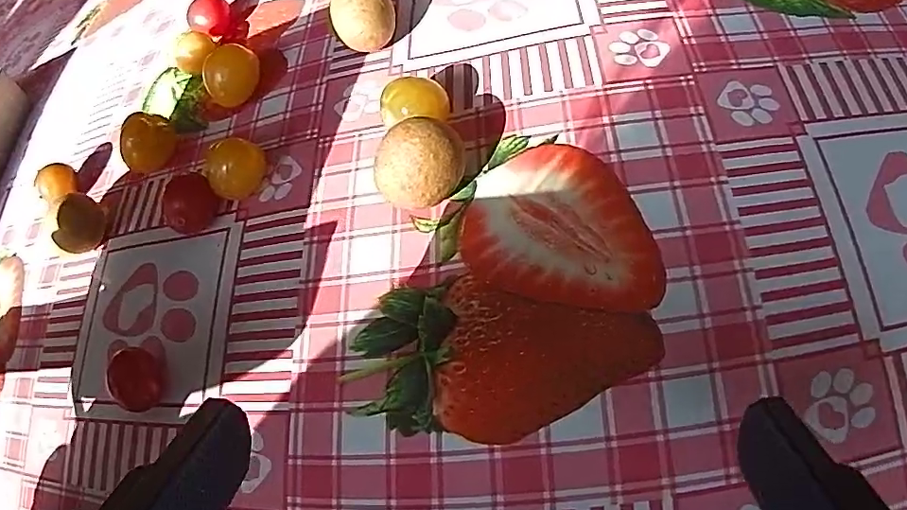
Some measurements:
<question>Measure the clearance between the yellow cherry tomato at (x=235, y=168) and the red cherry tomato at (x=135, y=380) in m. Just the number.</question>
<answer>0.057</answer>
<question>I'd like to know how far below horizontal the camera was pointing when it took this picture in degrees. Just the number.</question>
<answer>59</answer>
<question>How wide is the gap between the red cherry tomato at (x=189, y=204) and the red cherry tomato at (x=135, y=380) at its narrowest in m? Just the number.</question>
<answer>0.044</answer>
